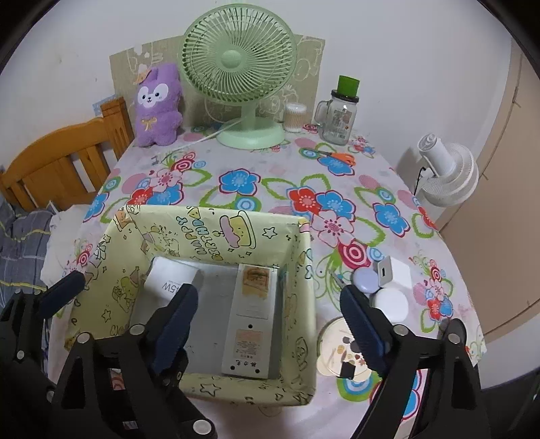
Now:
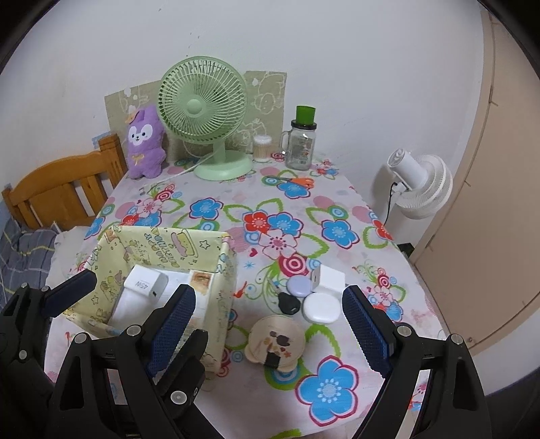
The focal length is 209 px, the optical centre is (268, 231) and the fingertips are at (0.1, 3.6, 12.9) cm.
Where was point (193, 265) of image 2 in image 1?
[244, 258]
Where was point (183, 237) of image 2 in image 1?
[239, 223]
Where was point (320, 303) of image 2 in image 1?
[391, 300]
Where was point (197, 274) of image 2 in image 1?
[250, 270]
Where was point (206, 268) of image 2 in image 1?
[262, 262]
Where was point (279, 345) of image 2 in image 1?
[353, 352]
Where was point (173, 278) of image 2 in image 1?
[211, 275]
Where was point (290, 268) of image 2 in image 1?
[351, 259]
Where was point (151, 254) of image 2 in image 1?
[182, 244]
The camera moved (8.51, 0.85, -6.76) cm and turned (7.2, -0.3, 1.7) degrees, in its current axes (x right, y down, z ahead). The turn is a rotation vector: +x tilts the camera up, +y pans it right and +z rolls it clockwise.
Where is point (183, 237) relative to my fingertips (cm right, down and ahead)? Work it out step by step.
In image 1: (239, 223)
Lens distortion: too large to triangulate
Estimated depth ≈ 25.6 cm
Right of the camera ≈ -11.0 cm
Down from the camera ≈ 0.9 cm
From the fingertips = (right, down, depth) − fingertips = (-11.0, 0.9, 25.6) − (0.1, 3.6, 12.9) = (-11.1, -2.7, 12.7) cm
Between the fingers? no
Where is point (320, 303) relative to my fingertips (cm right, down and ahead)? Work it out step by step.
In image 1: (391, 300)
Lens distortion: too large to triangulate
Estimated depth ≈ 27.3 cm
Right of the camera ≈ 7.3 cm
Down from the camera ≈ 10.1 cm
From the fingertips = (right, down, depth) − fingertips = (7.3, 10.1, 27.3) − (0.1, 3.6, 12.9) = (7.2, 6.5, 14.4) cm
Between the fingers? no
